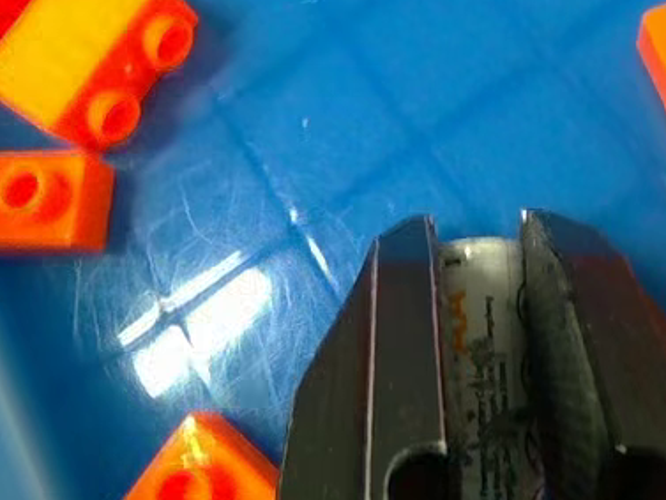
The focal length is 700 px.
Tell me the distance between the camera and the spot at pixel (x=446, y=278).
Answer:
93 millimetres
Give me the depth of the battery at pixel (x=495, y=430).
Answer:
88 millimetres
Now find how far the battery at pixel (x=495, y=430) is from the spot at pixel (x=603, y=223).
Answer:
40 millimetres
